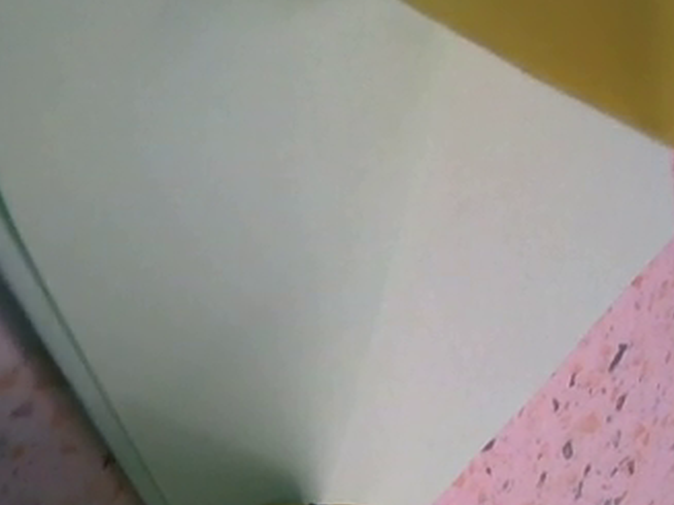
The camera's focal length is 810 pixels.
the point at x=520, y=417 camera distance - 0.12 metres
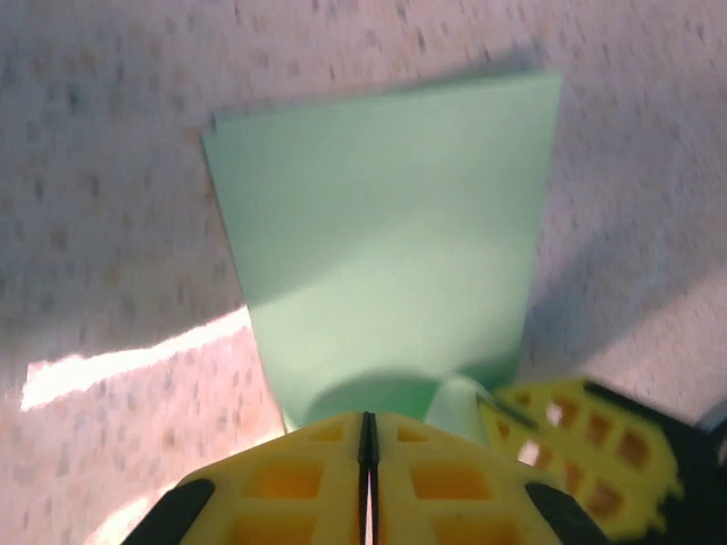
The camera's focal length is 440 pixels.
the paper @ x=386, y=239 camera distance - 0.13 metres
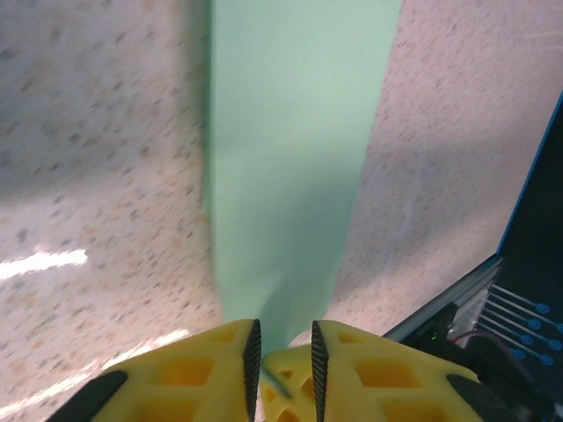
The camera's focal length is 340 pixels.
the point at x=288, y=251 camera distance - 0.20 metres
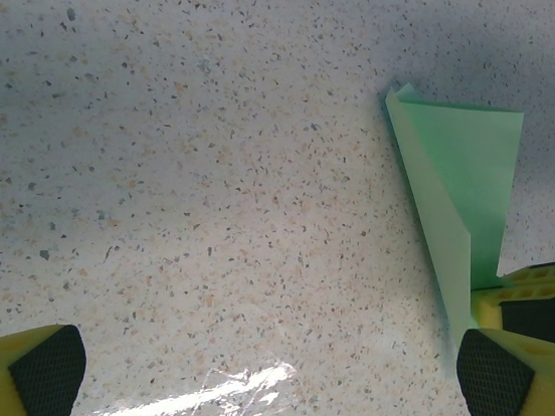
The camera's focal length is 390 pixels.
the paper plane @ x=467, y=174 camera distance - 0.28 metres
